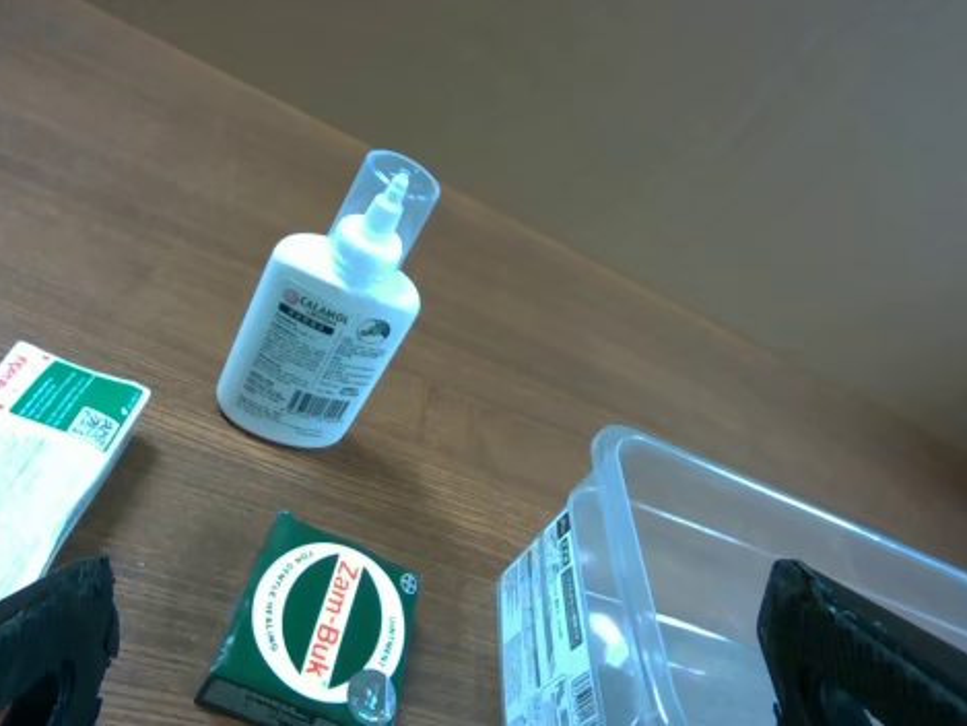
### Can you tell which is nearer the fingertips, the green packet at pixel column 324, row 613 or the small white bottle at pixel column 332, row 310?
The green packet

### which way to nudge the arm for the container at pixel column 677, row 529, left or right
Right

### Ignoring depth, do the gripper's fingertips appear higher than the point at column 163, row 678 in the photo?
Yes

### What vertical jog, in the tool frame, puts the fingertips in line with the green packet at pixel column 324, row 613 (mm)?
109 mm down

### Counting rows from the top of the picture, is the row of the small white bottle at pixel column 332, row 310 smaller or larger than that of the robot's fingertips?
Smaller

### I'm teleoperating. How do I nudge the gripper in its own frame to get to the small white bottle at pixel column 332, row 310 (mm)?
43 mm left, 26 mm down and 170 mm forward

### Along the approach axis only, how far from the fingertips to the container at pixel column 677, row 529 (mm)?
161 mm

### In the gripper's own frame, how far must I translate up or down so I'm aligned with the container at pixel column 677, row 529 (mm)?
126 mm down

